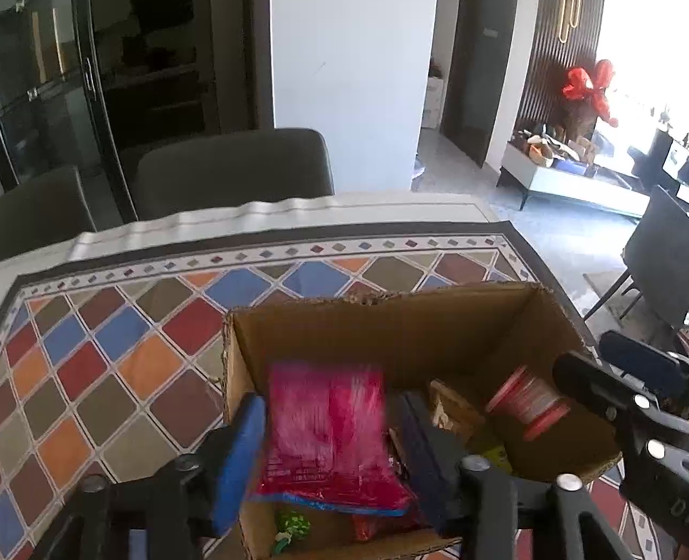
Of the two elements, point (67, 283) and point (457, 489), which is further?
point (67, 283)

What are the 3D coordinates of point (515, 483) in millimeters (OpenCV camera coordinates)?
(42, 47, 61)

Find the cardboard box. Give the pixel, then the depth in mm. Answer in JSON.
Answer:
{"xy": [388, 327], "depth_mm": 221}

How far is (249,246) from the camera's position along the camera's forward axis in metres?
0.47

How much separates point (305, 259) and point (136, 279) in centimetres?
25.1

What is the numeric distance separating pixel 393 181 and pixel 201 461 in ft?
4.87

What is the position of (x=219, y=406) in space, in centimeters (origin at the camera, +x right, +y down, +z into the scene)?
(-12.3, 12.2, 29.1)

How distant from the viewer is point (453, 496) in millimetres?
62

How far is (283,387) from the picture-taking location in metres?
0.11

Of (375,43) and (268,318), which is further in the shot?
(375,43)

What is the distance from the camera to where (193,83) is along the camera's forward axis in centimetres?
236.4

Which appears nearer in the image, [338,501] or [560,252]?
[338,501]

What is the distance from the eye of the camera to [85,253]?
1.498 ft

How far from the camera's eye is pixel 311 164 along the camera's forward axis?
0.58 meters

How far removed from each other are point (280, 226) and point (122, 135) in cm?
315.5

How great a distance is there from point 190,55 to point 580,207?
371.9 cm

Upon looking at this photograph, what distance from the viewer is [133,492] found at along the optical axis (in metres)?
0.06

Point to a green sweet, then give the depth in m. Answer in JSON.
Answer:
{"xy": [291, 525], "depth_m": 0.200}

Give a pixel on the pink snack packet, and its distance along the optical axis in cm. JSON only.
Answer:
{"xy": [328, 434], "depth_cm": 9.8}

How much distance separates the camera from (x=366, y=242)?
1.611 ft
